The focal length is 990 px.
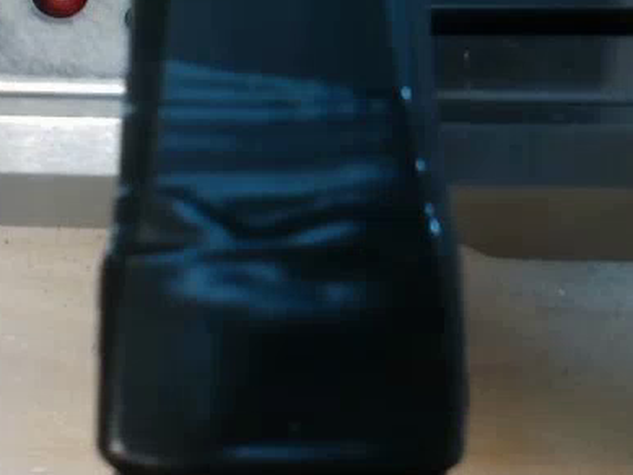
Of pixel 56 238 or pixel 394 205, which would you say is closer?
pixel 394 205

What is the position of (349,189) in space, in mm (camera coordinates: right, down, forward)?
(3, -4, 91)

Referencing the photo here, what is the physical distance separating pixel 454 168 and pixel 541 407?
7.3 cm

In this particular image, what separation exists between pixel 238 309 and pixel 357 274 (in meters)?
0.011

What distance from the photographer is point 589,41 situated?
0.177 metres

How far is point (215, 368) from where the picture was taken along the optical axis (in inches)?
3.28

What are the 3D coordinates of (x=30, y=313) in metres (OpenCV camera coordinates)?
(-0.067, 0.018, 0.230)

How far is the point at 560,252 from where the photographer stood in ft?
0.707

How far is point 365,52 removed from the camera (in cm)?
9.7

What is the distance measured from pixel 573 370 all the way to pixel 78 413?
0.113 m

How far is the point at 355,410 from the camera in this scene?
83 mm

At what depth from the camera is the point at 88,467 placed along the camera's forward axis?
226 millimetres

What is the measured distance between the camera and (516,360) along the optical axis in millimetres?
228

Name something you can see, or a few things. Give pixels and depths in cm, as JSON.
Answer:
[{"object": "handle", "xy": [277, 272], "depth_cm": 8.6}]

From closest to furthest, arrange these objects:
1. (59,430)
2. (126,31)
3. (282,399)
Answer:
1. (282,399)
2. (126,31)
3. (59,430)

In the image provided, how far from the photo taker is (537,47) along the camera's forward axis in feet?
0.582

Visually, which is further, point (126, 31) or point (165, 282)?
point (126, 31)
